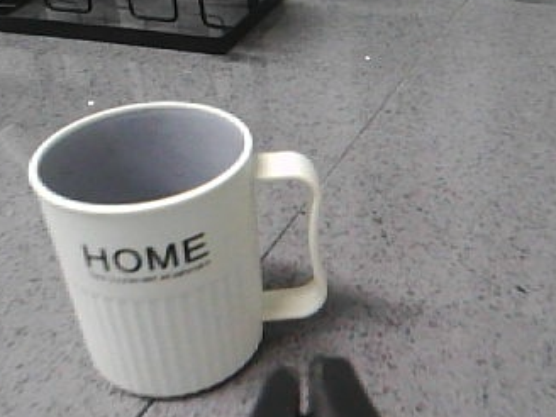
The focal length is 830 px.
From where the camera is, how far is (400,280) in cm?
39.4

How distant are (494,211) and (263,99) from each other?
0.19m

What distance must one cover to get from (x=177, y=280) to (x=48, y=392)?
90mm

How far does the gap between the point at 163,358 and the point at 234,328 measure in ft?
0.10

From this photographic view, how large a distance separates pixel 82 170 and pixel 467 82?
0.32 meters

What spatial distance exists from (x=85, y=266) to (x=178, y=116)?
7.3cm

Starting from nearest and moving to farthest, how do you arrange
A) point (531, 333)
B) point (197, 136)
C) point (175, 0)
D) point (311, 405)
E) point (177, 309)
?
point (311, 405)
point (177, 309)
point (197, 136)
point (531, 333)
point (175, 0)

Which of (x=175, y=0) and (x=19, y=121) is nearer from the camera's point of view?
(x=19, y=121)

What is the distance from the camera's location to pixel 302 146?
0.50m

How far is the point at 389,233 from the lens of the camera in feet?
1.39

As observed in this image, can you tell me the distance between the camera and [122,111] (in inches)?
13.15

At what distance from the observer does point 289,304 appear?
36.0 centimetres

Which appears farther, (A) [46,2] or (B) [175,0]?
(A) [46,2]

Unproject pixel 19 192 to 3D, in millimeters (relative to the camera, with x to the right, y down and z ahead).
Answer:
(-147, -9, 479)

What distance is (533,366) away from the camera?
342mm

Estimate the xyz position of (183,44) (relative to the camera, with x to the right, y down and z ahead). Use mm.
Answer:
(-70, -123, 626)

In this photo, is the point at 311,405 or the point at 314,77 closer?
the point at 311,405

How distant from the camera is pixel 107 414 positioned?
13.24 inches

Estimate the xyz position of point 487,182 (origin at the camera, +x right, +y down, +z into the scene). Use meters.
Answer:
(0.115, -0.014, 0.457)

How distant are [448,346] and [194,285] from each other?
0.12m

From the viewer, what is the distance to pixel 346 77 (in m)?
0.58

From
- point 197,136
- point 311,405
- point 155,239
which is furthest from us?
point 197,136

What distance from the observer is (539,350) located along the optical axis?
13.78 inches
